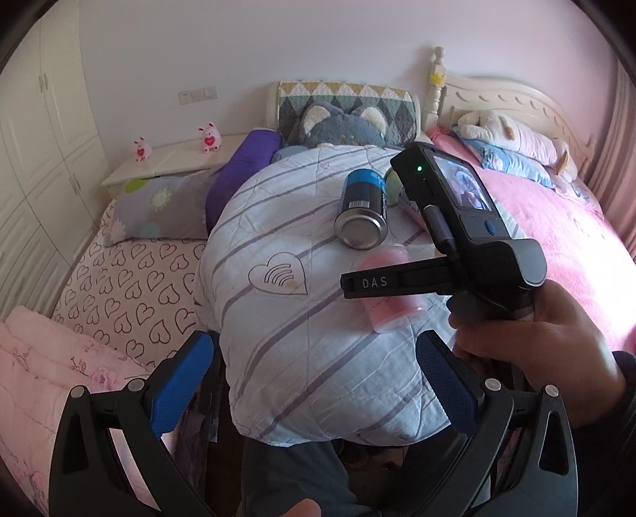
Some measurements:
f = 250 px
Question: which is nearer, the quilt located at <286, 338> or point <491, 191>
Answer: the quilt located at <286, 338>

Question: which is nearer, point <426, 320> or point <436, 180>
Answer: point <436, 180>

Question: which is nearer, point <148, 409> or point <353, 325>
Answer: point <148, 409>

